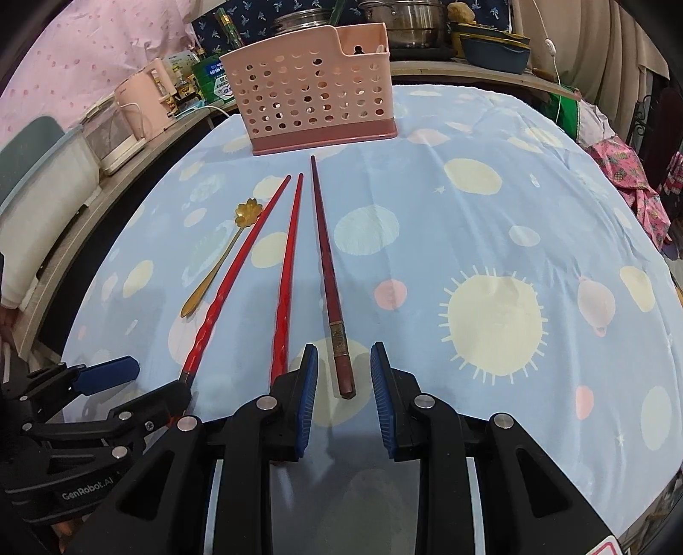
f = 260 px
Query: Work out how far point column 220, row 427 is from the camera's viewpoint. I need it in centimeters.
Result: Roughly 7.0 cm.
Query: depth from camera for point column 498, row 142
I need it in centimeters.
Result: Roughly 23.1 cm.
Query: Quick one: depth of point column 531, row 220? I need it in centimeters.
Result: Roughly 16.1 cm.
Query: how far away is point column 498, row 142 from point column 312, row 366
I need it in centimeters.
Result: Roughly 30.2 cm.
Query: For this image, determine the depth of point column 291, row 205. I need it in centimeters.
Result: Roughly 21.7 cm.
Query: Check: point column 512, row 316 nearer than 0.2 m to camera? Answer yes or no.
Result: Yes.
